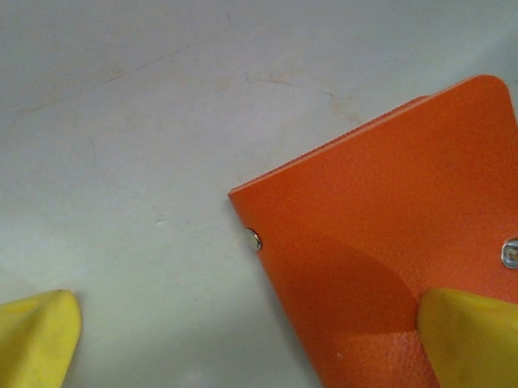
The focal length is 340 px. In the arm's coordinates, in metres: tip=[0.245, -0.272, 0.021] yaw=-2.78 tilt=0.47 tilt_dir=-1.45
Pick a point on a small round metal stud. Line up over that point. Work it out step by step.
Small round metal stud: at (254, 241)
Spot straight below the gripper: (245, 299)
Gap right in the image ≈ 0.002 m
Gap up in the image ≈ 0.019 m
Image right, in the arm's axes = (cos(yaw), sin(yaw)) = (cos(-2.78), sin(-2.78)) = (-0.935, -0.354)
Image up, in the arm's axes = (-sin(yaw), cos(yaw)) = (0.354, -0.935)
Move = gap right × image right + gap up × image up = 0.002 × (-0.935, -0.354) + 0.019 × (0.354, -0.935) = (0.005, -0.018) m
New position = tip + move = (0.245, -0.272) + (0.005, -0.018) = (0.250, -0.290) m
Distance to move = √(0.005² + (-0.018)²) = 0.019 m
Lined up to begin with (within 0.02 m)? 0.019 < 0.02, so yes
